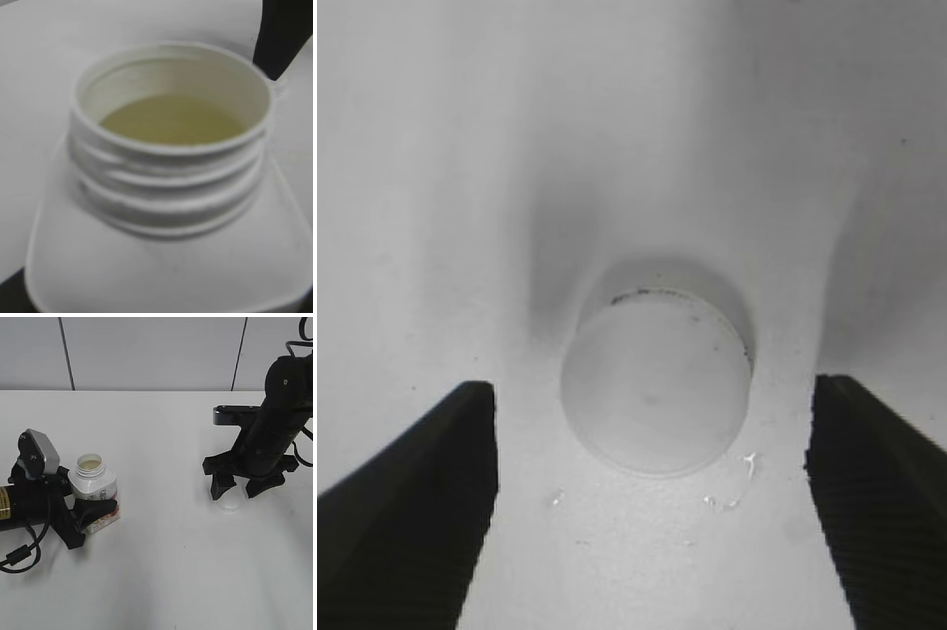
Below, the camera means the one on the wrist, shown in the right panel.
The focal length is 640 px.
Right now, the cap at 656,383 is 1.0 in from the gripper tips.
